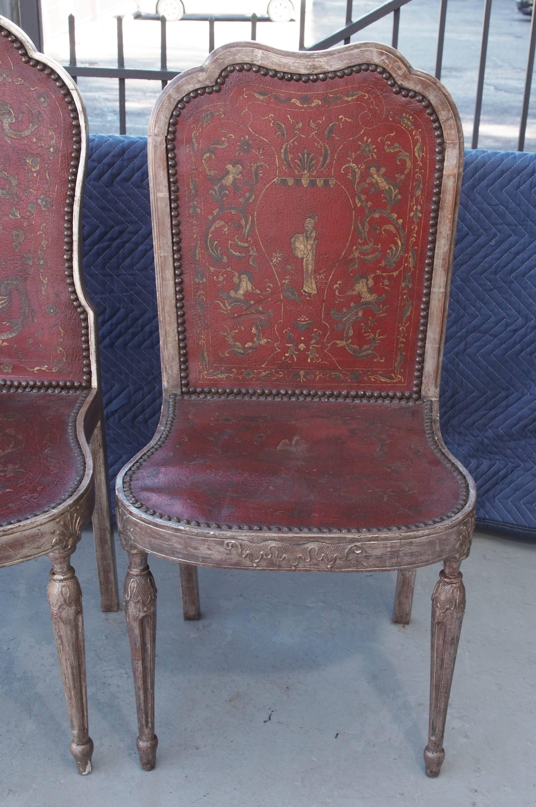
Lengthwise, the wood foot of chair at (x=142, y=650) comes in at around 0.3 meters.
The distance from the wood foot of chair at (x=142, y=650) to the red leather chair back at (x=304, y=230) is 0.7 meters.
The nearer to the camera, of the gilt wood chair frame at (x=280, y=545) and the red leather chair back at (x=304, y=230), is the gilt wood chair frame.
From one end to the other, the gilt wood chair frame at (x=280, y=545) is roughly 1.1 meters.
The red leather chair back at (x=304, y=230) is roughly 0.4 meters across.
